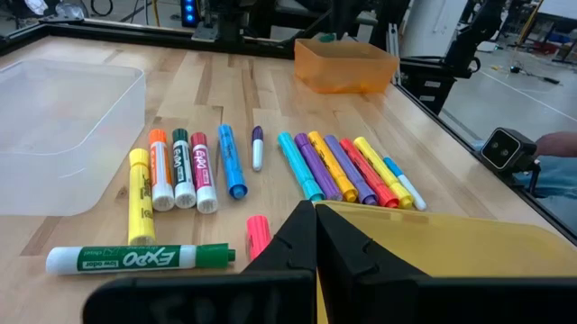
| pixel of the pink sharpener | Can't see any pink sharpener. |
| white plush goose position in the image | Not in this picture. |
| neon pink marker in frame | Yes. |
